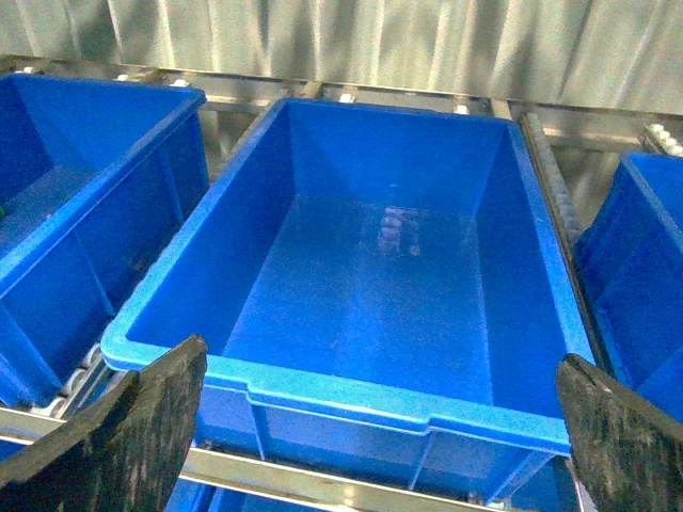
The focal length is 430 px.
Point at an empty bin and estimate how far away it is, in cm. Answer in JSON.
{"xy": [321, 389], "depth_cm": 27.2}
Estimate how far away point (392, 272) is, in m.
0.613
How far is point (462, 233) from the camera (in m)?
0.692
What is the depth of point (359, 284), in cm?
59.1
